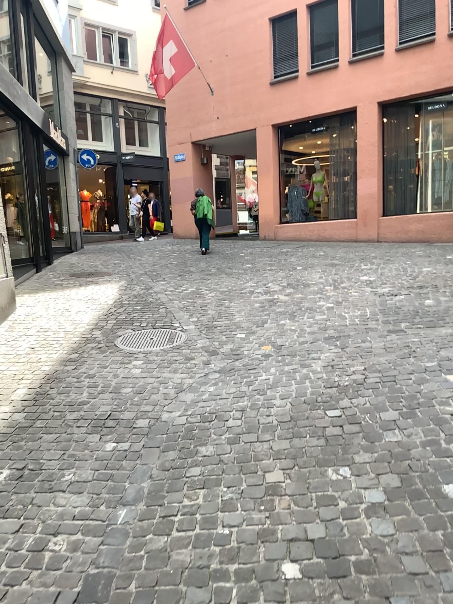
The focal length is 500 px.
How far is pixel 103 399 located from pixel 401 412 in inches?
80.3

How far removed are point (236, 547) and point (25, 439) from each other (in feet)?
5.48

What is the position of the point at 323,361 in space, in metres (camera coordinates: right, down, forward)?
(0.78, 0.52, 4.00)

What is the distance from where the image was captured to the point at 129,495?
251 cm

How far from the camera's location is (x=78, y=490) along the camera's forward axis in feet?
8.43

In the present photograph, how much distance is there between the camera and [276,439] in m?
2.88

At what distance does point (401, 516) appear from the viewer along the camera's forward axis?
2111 mm

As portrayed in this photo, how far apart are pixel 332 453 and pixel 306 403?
637 millimetres

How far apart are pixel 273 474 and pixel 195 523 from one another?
0.49 metres

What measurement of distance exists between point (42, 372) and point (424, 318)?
3.46 m

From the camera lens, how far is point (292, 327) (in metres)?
4.99

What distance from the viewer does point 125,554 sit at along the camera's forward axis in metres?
2.11

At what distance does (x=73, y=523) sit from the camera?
2320mm

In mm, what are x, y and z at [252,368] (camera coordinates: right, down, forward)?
(217, 586, 4051)

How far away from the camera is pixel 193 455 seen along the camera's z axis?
2824 mm

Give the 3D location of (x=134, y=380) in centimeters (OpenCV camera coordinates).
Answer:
(-72, 67, 398)

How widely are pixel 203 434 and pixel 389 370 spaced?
1462 millimetres

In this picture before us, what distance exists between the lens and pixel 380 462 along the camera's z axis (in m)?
2.51
